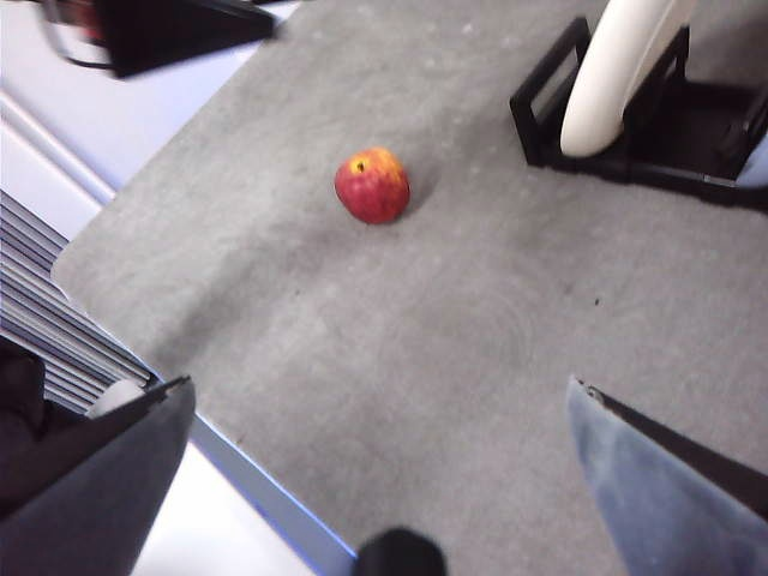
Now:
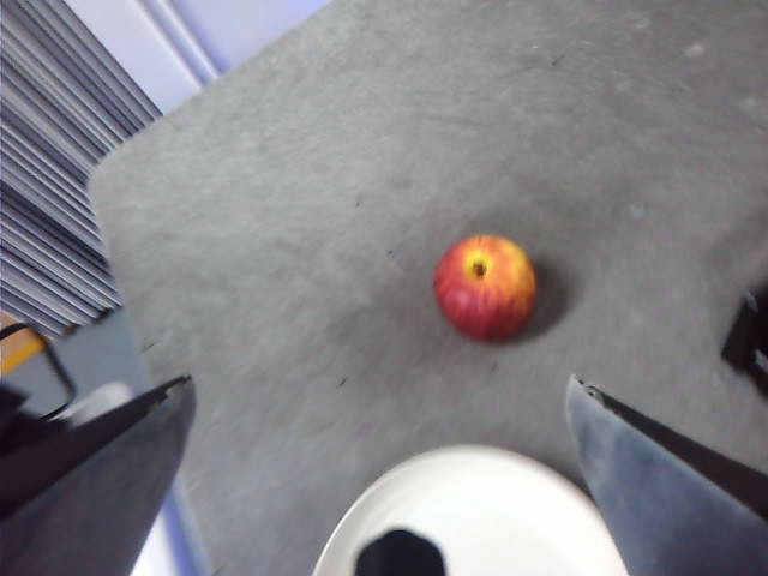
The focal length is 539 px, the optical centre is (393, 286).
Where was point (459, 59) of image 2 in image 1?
[318, 91]
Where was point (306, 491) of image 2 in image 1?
[291, 363]
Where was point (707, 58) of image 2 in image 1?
[473, 30]
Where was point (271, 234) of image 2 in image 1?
[215, 237]
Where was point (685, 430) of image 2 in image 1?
[522, 209]
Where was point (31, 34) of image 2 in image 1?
out of view
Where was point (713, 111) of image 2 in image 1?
[485, 54]
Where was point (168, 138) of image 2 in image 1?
[111, 219]
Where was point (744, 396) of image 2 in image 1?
[549, 177]
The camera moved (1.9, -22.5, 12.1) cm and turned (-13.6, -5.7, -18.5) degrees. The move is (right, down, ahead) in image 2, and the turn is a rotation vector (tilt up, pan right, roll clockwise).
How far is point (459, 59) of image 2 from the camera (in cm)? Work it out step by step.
Same point in image 1: (318, 91)
Lens distortion: small
With the camera's turn undone = (318, 91) rotated by (13.6, 5.7, 18.5) degrees = (461, -75)
Parallax in y = -75 - 59 = -134 px
Pixels from centre = -75 - 286 = -361 px
Depth = (focal length * move down - pixels from centre * move ahead) / parallax = (539 * (-22.5) - (-361) * 12.1) / (-134) = (-12127.5 - (-4368.1)) / (-134) = -7759.4 / (-134) = 57.9 cm
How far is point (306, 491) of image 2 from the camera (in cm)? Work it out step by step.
Same point in image 1: (291, 363)
Lens distortion: small
With the camera's turn undone = (291, 363) rotated by (13.6, 5.7, 18.5) degrees = (347, 209)
Parallax in y = 209 - 491 = -282 px
Pixels from centre = 209 - 286 = -77 px
Depth = (focal length * move down - pixels from centre * move ahead) / parallax = (539 * (-22.5) - (-77) * 12.1) / (-282) = (-12127.5 - (-931.7)) / (-282) = -11195.8 / (-282) = 39.7 cm
